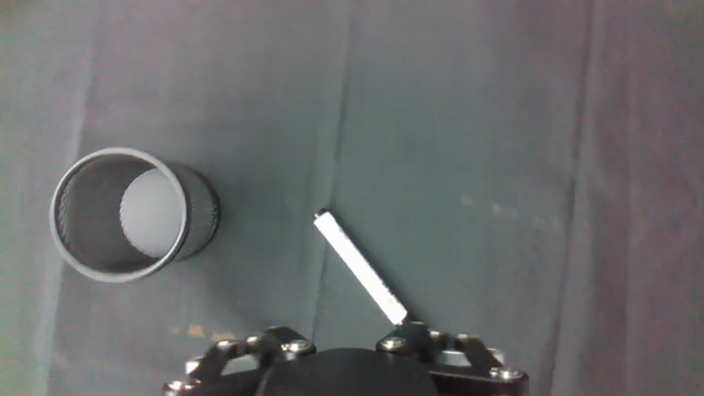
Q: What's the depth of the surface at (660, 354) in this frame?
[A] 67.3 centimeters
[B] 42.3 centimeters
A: [B]
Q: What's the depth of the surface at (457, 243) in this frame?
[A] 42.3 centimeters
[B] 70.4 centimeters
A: [A]
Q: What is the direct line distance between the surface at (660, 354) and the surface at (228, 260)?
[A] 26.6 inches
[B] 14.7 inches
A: [B]
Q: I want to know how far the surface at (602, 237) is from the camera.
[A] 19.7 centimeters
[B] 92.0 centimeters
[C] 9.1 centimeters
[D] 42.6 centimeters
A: [D]
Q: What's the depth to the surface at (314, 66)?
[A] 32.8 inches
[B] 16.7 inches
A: [B]
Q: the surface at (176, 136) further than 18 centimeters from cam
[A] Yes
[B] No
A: [A]
